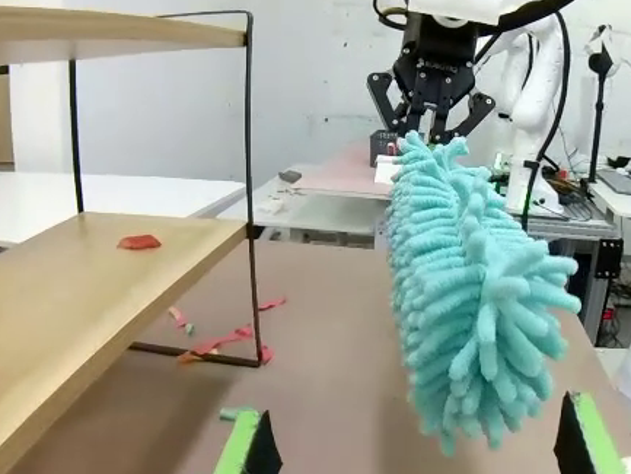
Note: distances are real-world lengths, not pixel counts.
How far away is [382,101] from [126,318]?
12.43 inches

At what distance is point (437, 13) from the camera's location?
39.7 centimetres

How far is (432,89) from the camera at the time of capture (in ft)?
1.606

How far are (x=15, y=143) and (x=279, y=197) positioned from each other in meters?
1.107

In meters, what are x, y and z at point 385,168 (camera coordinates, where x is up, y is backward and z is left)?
(0.241, -1.832, -0.243)

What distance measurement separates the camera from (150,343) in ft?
1.968

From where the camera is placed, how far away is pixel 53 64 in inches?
65.75

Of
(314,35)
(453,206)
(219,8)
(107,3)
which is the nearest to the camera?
(453,206)

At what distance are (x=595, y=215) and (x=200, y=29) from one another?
5.705ft

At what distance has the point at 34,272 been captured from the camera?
1.254 feet

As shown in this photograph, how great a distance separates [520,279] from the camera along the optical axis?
0.633 feet

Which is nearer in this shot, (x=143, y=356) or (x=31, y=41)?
(x=31, y=41)

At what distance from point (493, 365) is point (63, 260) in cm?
35.9

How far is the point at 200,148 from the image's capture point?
9.572 ft

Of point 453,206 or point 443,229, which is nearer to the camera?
point 443,229

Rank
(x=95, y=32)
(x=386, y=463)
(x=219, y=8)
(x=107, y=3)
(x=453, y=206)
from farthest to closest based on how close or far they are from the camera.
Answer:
(x=219, y=8) → (x=107, y=3) → (x=386, y=463) → (x=453, y=206) → (x=95, y=32)

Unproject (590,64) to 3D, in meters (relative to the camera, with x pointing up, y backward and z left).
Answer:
(0.736, -1.922, -1.134)

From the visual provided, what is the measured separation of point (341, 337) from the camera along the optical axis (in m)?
0.618

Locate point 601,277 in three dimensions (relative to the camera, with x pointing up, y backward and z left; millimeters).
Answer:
(-141, -1673, -1005)

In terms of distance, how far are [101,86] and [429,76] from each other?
5.894 feet

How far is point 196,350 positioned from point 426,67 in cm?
39.4

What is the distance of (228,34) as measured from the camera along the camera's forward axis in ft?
1.374

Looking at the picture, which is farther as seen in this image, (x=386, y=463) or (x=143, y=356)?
(x=143, y=356)
